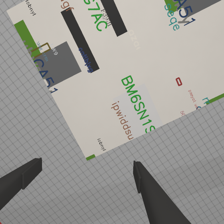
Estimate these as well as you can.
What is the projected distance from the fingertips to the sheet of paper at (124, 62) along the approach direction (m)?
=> 0.063 meters
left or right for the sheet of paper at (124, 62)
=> Right
